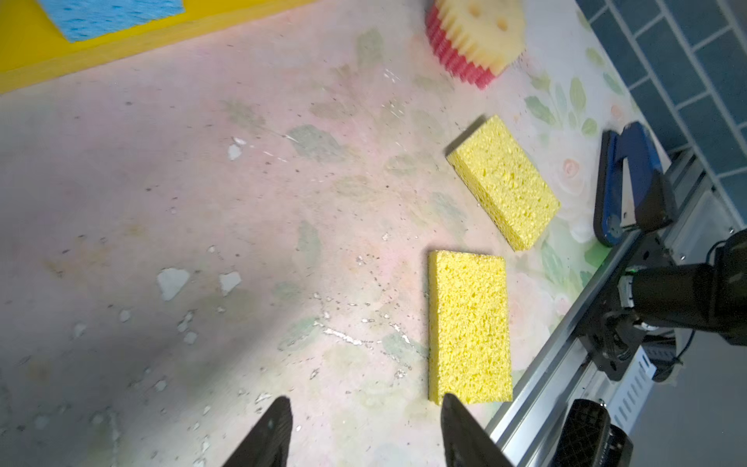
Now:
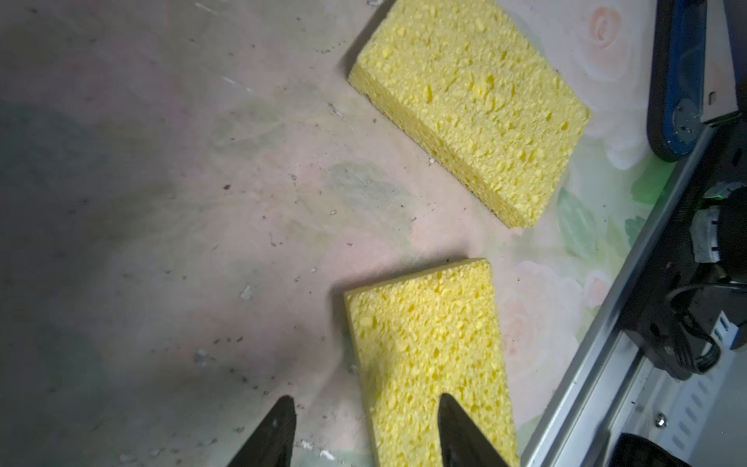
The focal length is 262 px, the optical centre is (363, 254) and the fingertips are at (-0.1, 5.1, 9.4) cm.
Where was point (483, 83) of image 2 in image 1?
[508, 175]
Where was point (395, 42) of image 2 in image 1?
[472, 147]
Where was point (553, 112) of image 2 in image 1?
[541, 198]
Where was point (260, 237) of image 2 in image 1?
[396, 213]
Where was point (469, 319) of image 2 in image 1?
[492, 284]
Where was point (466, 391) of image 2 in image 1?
[486, 322]
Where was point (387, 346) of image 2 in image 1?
[451, 281]
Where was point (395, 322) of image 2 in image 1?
[456, 271]
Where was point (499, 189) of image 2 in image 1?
[512, 225]
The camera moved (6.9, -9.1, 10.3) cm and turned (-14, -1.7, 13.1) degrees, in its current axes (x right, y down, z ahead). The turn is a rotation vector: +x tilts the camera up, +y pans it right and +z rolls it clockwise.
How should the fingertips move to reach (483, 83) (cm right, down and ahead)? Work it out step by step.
In image 1: (508, 175)
Lens distortion: small
With the camera's turn undone = (508, 175) rotated by (14, 1.7, -13.1) degrees = (505, 58)
Shift in y = 58 − 83 = -25 px
Pixels from centre = 58 − 254 = -196 px
Depth = (focal length × move down − pixels from centre × move ahead) / shift = (262 × (-9.1) − (-196) × 10.3) / (-25) = (-2384.2 − (-2018.8)) / (-25) = -365.4 / (-25) = 14.6 cm
Right of the camera ≈ 6.7 cm
Down from the camera ≈ -8.9 cm
From the fingertips = (right, down, depth) − fingertips = (6.7, -8.9, 14.6) − (-0.1, 5.1, 9.4) = (6.8, -14.0, 5.2) cm
Would the fingertips close on that exact spot? no
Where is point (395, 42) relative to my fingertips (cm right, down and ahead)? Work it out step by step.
In image 1: (472, 147)
Lens distortion: small
With the camera's turn undone = (472, 147) rotated by (14, 1.7, -13.1) degrees = (460, 32)
Shift in x = 460 − 395 = 65 px
Pixels from centre = 460 − 363 = 97 px
Depth = (focal length × move right − pixels from centre × move ahead) / shift = (262 × 6.9 − 97 × 10.3) / 65 = (1807.8 − 999.1) / 65 = 808.7 / 65 = 12.4 cm
Right of the camera ≈ 1.5 cm
Down from the camera ≈ -9.4 cm
From the fingertips = (right, down, depth) − fingertips = (1.5, -9.4, 12.4) − (-0.1, 5.1, 9.4) = (1.6, -14.5, 3.0) cm
Would the fingertips close on that exact spot? no
